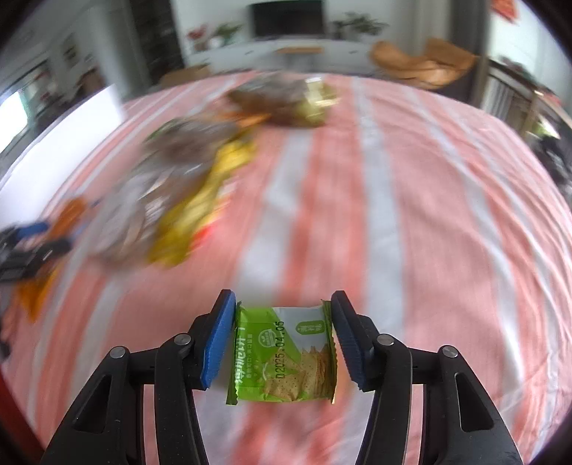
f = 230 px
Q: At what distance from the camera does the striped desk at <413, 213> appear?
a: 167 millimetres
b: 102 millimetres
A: a: 167 millimetres
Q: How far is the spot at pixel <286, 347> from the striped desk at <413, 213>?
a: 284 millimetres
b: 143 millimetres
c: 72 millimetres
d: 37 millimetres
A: b: 143 millimetres
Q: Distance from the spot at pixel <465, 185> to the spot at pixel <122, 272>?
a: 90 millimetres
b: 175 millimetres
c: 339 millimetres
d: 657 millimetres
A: c: 339 millimetres
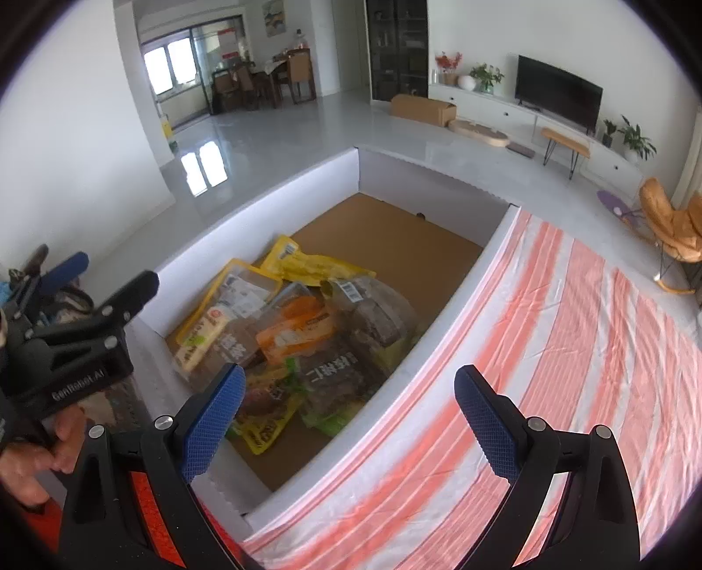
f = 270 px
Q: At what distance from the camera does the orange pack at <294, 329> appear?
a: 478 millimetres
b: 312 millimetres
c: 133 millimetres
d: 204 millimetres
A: b: 312 millimetres
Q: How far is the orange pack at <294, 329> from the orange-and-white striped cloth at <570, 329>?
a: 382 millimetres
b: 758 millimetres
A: a: 382 millimetres
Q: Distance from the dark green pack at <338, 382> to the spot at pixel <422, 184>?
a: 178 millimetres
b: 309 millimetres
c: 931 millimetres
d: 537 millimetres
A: b: 309 millimetres
